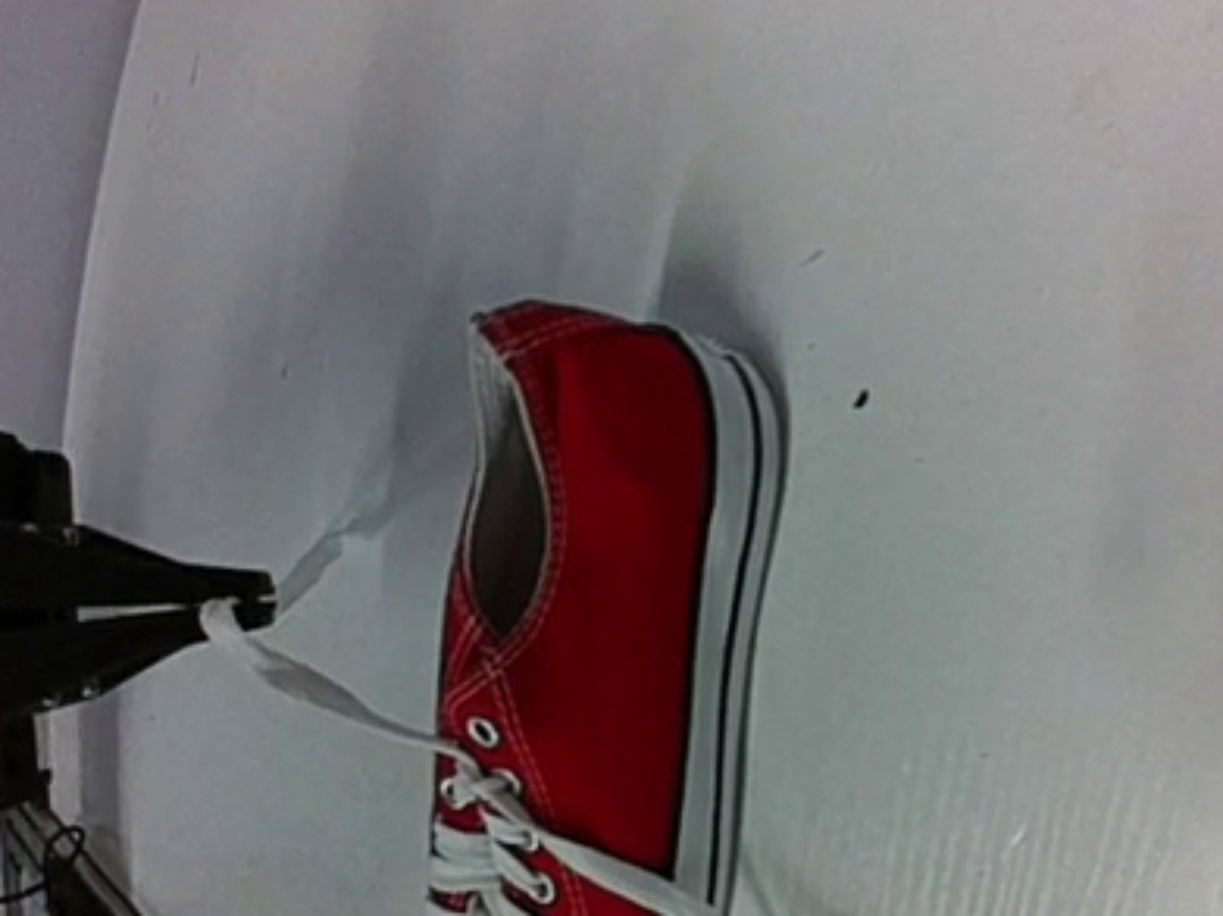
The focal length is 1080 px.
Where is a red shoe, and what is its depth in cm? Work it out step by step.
Pixel: (605, 592)
Opposite edges: (439, 708), (741, 739)
Size in pixels = √((741 - 439)² + (739 - 708)²) = 304 px
Physical size ≈ 7.9 cm
Distance = focal length · physical size / size in pixels = 1080 · 7.9 / 304 = 28.1 cm
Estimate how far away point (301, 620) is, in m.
0.440
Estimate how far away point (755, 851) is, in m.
0.290
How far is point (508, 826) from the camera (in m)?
0.279
